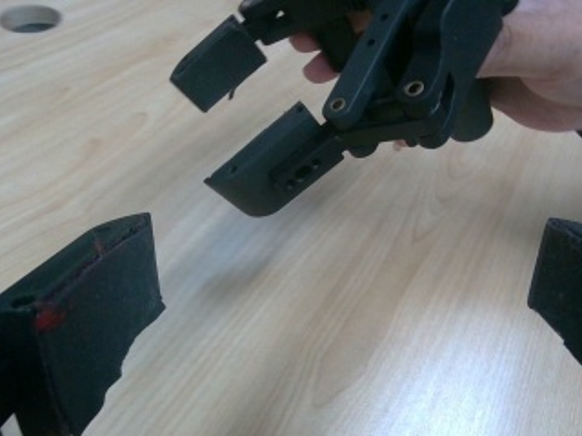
Seen from the camera, pixel (x=195, y=204) lies at a depth of 0.263 meters.
In this image, the depth of pixel (x=186, y=140) is roughly 0.297 meters.
The range from the camera to pixel (x=60, y=202) is 0.251 meters.
Of pixel (x=401, y=382) and pixel (x=277, y=188), the shallower in depth is pixel (x=277, y=188).
In this image, the depth of pixel (x=559, y=233) is roughly 0.080 meters.
Pixel (x=559, y=233) lies at a distance from pixel (x=277, y=188) of about 0.076 meters.
The estimated depth of pixel (x=397, y=20) from the camera is 0.118 meters.
